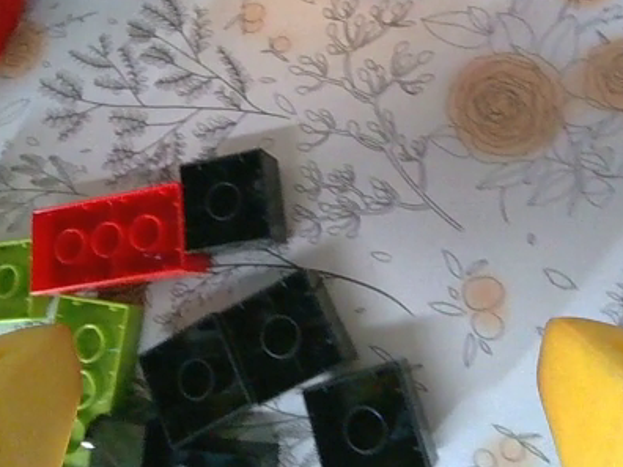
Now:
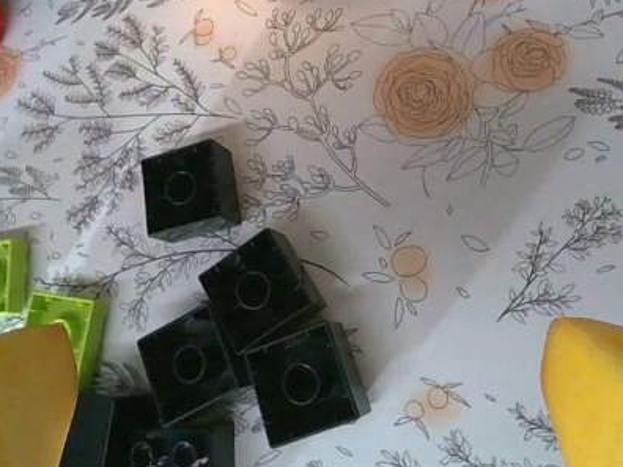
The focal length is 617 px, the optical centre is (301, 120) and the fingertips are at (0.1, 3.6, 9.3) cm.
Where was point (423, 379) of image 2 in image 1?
[496, 426]
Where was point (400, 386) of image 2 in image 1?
[469, 431]
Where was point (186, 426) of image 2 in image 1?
[227, 451]
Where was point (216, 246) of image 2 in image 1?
[262, 260]
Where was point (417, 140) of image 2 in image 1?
[496, 158]
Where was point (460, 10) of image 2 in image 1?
[549, 12]
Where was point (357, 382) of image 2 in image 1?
[424, 427]
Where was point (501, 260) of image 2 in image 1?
[589, 300]
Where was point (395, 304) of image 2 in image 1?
[466, 340]
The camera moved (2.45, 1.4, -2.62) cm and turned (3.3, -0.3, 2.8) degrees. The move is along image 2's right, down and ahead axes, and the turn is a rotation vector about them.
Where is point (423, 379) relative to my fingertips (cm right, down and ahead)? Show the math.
Same point in image 1: (496, 426)
Lens distortion: small
Without the rotation = (496, 426) rotated by (-3.3, 0.3, -2.8) degrees = (522, 462)
Disparity in x = 522 − 423 = 99 px
Pixels from centre = 522 − 301 = 221 px
Depth = (focal length × move right − pixels from centre × move ahead) / disparity = (617 × 2.45 − 221 × (-2.62)) / 99 = (1511.65 − (-579.02)) / 99 = 2090.67 / 99 = 21.1 cm
Right of the camera = (x − centre x) × depth / focal length = (423 − 301) × 21.1 / 617 = 4.2 cm
Down from the camera = (y − centre y) × depth / focal length = (379 − 120) × 21.1 / 617 = 8.9 cm
Offset = (right, down, depth) − fingertips = (4.2, 8.9, 21.1) − (0.1, 3.6, 9.3) = (4.1, 5.3, 11.8) cm
Between the fingers? no
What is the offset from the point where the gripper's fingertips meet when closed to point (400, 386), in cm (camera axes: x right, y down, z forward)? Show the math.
Same point in image 1: (469, 431)
Lens distortion: small
Without the rotation = (469, 431) rotated by (-3.3, 0.3, -2.8) degrees = (494, 468)
Disparity in x = 494 − 400 = 94 px
Pixels from centre = 494 − 301 = 193 px
Depth = (focal length × move right − pixels from centre × move ahead) / disparity = (617 × 2.45 − 193 × (-2.62)) / 94 = (1511.65 − (-505.66)) / 94 = 2017.31 / 94 = 21.5 cm
Right of the camera = (x − centre x) × depth / focal length = (400 − 301) × 21.5 / 617 = 3.4 cm
Down from the camera = (y − centre y) × depth / focal length = (386 − 120) × 21.5 / 617 = 9.3 cm
Offset = (right, down, depth) − fingertips = (3.4, 9.3, 21.5) − (0.1, 3.6, 9.3) = (3.3, 5.7, 12.2) cm
Between the fingers? no
